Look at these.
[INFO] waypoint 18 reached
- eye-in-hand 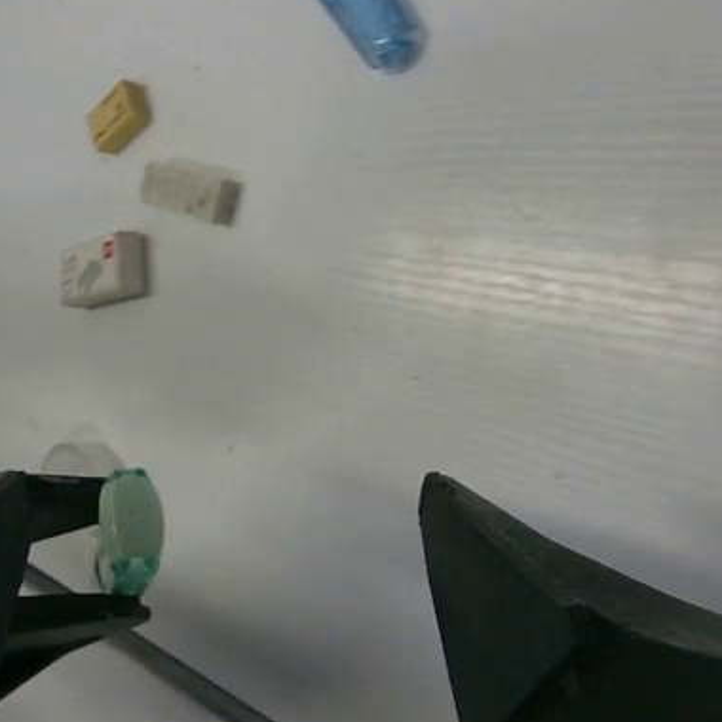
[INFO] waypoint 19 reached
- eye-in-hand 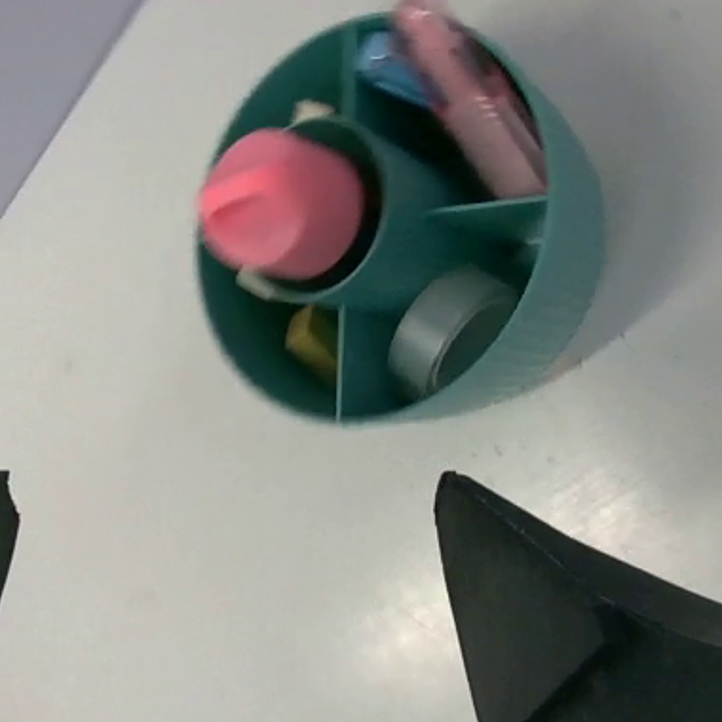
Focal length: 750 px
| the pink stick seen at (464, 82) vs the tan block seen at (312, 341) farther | The tan block |
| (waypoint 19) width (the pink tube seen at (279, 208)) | 5 cm |
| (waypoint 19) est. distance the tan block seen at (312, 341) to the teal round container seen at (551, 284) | 11 cm |
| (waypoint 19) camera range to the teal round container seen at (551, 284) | 24 cm |
